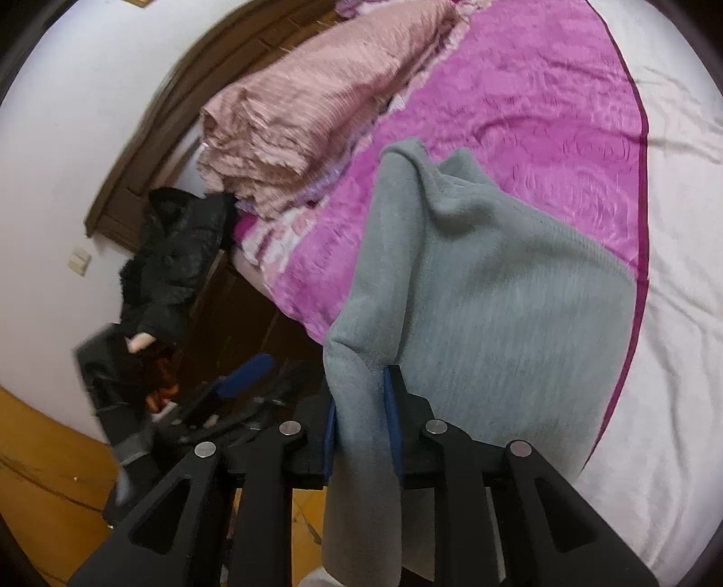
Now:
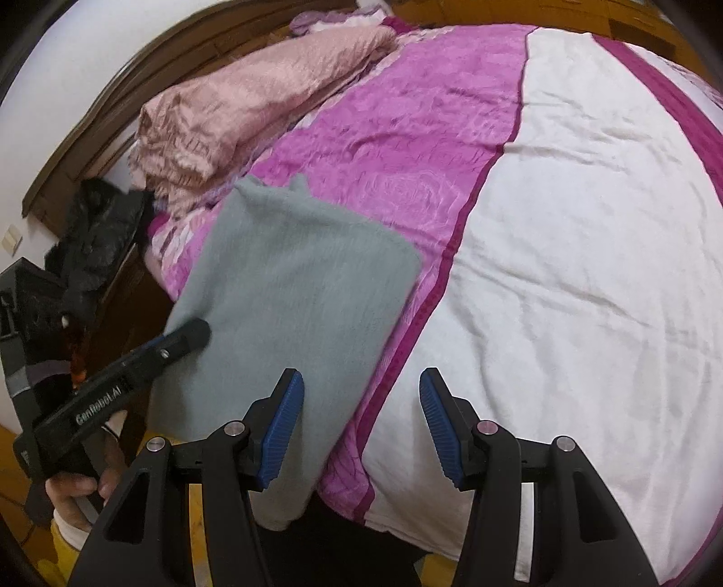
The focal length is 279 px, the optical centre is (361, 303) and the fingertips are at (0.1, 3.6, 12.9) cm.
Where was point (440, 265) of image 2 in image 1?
[637, 291]
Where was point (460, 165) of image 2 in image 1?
[616, 161]
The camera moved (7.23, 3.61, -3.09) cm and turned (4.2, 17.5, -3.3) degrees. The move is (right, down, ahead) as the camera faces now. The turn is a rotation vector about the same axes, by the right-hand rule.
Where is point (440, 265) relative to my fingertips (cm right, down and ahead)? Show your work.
In image 1: (637, 291)
Lens distortion: too large to triangulate
Depth: about 17.9 cm
Right of the camera: about 5.3 cm
Down from the camera: about -2.6 cm
From the fingertips = (right, down, depth) - fingertips = (5.3, -2.6, 17.9) - (0.1, 3.6, 12.9) = (5.2, -6.2, 5.0) cm
If I closed now, would that point be between the fingertips? no
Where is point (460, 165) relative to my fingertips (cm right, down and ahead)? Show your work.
In image 1: (616, 161)
Lens distortion: too large to triangulate
Depth: about 23.2 cm
Right of the camera: about 9.5 cm
Down from the camera: about -13.3 cm
From the fingertips = (right, down, depth) - fingertips = (9.5, -13.3, 23.2) - (0.1, 3.6, 12.9) = (9.4, -16.9, 10.3) cm
If I closed now, would that point be between the fingertips? no
